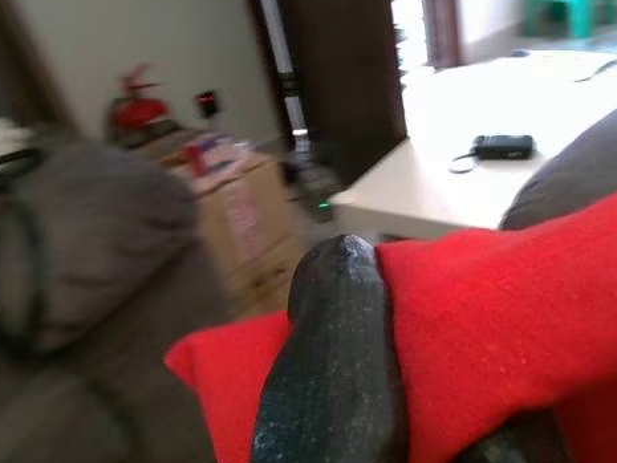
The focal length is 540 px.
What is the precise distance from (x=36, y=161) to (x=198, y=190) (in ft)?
0.828

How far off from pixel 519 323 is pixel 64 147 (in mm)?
941

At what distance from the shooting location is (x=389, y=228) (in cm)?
93.5

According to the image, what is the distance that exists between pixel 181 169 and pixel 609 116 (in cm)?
76.3

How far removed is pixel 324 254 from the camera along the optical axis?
78 millimetres

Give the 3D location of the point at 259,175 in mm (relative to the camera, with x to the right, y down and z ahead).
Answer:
(-93, -107, 1027)

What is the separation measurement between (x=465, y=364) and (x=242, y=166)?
0.985 m

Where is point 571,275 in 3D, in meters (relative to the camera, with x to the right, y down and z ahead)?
(0.029, 0.005, 0.058)

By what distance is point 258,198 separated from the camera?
1.040m

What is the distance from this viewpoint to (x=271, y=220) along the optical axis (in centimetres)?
107.3

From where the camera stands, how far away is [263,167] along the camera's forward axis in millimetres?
1030

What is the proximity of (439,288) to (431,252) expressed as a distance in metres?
0.015

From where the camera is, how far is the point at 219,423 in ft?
0.268

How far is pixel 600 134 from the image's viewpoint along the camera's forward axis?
531 mm

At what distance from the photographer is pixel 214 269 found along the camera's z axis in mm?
830

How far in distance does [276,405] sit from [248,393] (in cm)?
2.8

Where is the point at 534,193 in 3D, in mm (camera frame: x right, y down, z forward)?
(210, -36, 489)

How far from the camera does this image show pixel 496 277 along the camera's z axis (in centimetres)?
6.2
